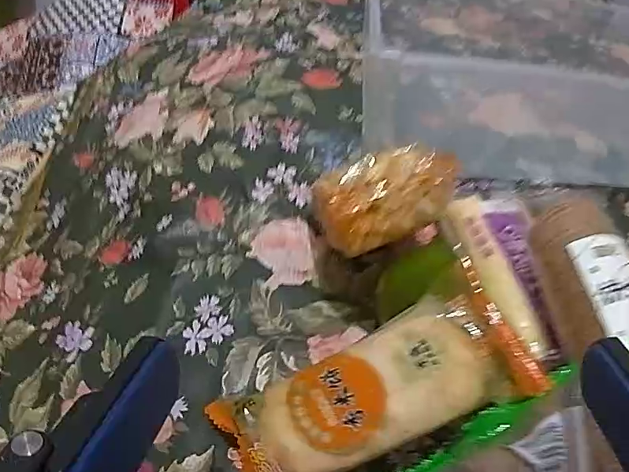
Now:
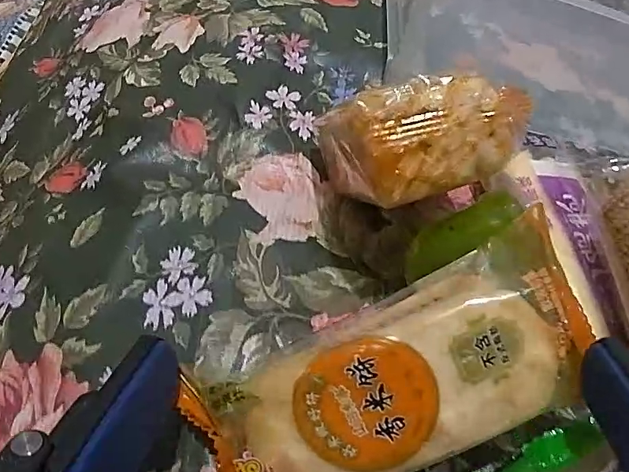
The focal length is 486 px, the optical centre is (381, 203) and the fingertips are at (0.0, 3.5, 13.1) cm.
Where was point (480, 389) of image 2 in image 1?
[417, 385]
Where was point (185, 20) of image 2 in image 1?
[197, 114]
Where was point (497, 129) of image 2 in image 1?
[430, 189]
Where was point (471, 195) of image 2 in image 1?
[433, 234]
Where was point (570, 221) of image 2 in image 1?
[510, 247]
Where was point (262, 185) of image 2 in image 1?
[269, 244]
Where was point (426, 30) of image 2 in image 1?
[395, 102]
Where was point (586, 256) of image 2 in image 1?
[524, 274]
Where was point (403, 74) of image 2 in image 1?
[372, 145]
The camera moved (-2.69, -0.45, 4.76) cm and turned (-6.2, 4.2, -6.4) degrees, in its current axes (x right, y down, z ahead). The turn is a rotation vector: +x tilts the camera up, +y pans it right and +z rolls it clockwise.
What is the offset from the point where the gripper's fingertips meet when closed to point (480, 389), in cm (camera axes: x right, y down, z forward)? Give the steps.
In image 1: (417, 385)
Lens distortion: large, but it has little effect on this depth
Corrected for the turn = (417, 385) rotated by (6.2, -4.2, 6.4) degrees = (364, 328)
Disparity in x = 364 - 480 = -116 px
Pixels from centre = 364 - 381 = -17 px
Depth = (focal length * move right - pixels from centre * move ahead) / disparity = (486 * (-2.69) - (-17) * 4.76) / (-116) = (-1307.34 - (-80.92)) / (-116) = -1226.42 / (-116) = 10.6 cm
Right of the camera ~ 2.3 cm
Down from the camera ~ 4.4 cm
From the fingertips = (right, down, depth) - fingertips = (2.3, 4.4, 10.6) - (0.0, 3.5, 13.1) = (2.3, 0.9, -2.5) cm
Would closing now pinch that exact spot? maybe
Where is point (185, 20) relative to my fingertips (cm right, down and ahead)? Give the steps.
In image 1: (197, 114)
Lens distortion: too large to triangulate
Estimated depth ~ 23.3 cm
Right of the camera ~ -10.5 cm
Down from the camera ~ -9.9 cm
From the fingertips = (right, down, depth) - fingertips = (-10.5, -9.9, 23.3) - (0.0, 3.5, 13.1) = (-10.5, -13.4, 10.2) cm
Would closing now pinch that exact spot? no
